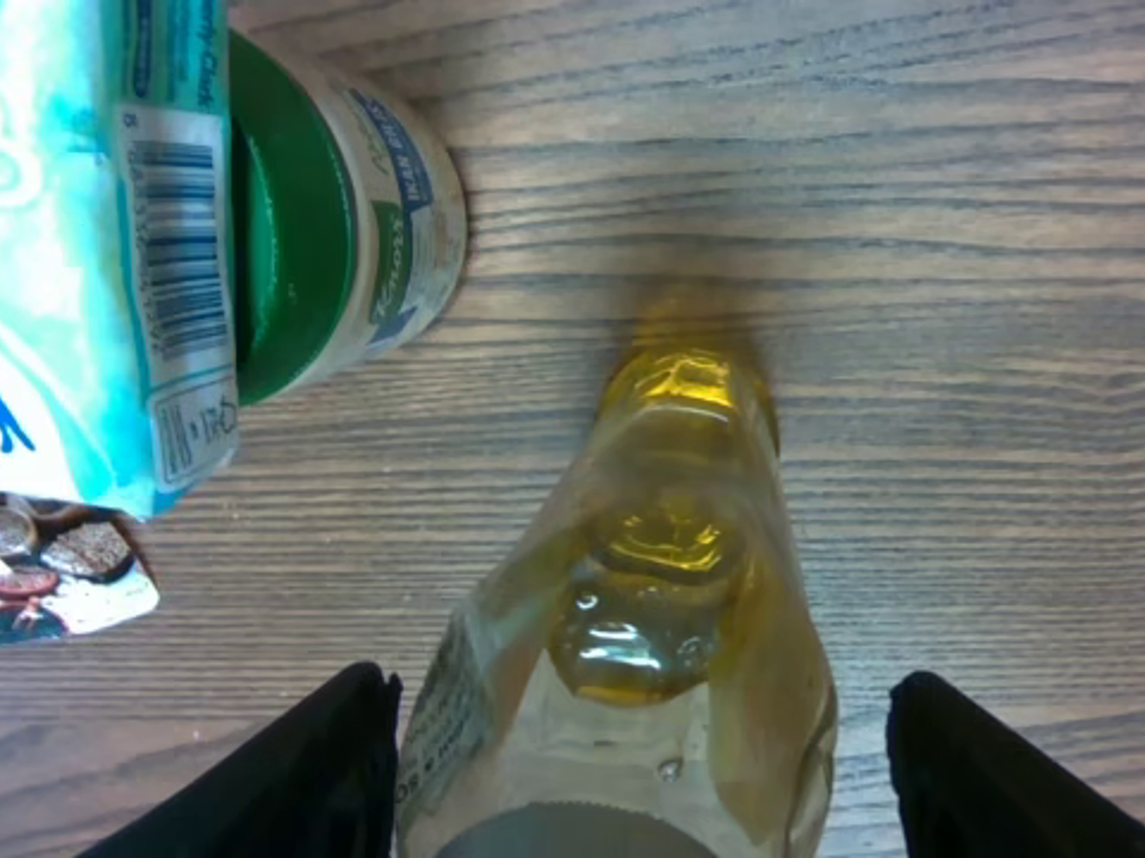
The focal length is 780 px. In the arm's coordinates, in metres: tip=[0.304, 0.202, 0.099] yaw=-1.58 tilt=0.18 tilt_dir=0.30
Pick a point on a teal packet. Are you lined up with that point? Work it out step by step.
Teal packet: at (67, 120)
Where the gripper would land: (688, 455)
Gap right in the picture ≈ -0.061 m
Gap up in the picture ≈ 0.067 m
Picture right, in the arm's axes = (cos(yaw), sin(yaw)) = (cos(-1.58), sin(-1.58)) = (-0.009, -1.000)
Picture up, in the arm's axes = (-sin(yaw), cos(yaw)) = (1.000, -0.009)
Move = gap right × picture right + gap up × picture up = -0.061 × (-0.009, -1.000) + 0.067 × (1.000, -0.009) = (0.068, 0.060) m
Goal = tip + move = (0.304, 0.202) + (0.068, 0.060) = (0.372, 0.262) m
Distance to move = √(0.068² + 0.060²) = 0.091 m
Lined up (within 0.02 m)? 0.091 ≥ 0.02, so no
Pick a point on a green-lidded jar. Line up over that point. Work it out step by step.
Green-lidded jar: at (349, 194)
Where the gripper would land: (688, 455)
Gap right in the picture ≈ -0.055 m
Gap up in the picture ≈ 0.063 m
Picture right, in the arm's axes = (cos(yaw), sin(yaw)) = (cos(-1.58), sin(-1.58)) = (-0.009, -1.000)
Picture up, in the arm's axes = (-sin(yaw), cos(yaw)) = (1.000, -0.009)
Move = gap right × picture right + gap up × picture up = -0.055 × (-0.009, -1.000) + 0.063 × (1.000, -0.009) = (0.063, 0.054) m
Goal = tip + move = (0.304, 0.202) + (0.063, 0.054) = (0.367, 0.256) m
Distance to move = √(0.063² + 0.054²) = 0.083 m
Lined up before the move (within 0.02 m)? 0.083 ≥ 0.02, so no
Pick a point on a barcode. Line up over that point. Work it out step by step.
Barcode: at (180, 177)
Where the gripper would land: (688, 455)
Gap right in the picture ≈ -0.060 m
Gap up in the picture ≈ 0.063 m
Picture right, in the arm's axes = (cos(yaw), sin(yaw)) = (cos(-1.58), sin(-1.58)) = (-0.009, -1.000)
Picture up, in the arm's axes = (-sin(yaw), cos(yaw)) = (1.000, -0.009)
Move = gap right × picture right + gap up × picture up = -0.060 × (-0.009, -1.000) + 0.063 × (1.000, -0.009) = (0.064, 0.059) m
Goal = tip + move = (0.304, 0.202) + (0.064, 0.059) = (0.368, 0.261) m
Distance to move = √(0.064² + 0.059²) = 0.087 m
Lined up before the move (within 0.02 m)? 0.087 ≥ 0.02, so no
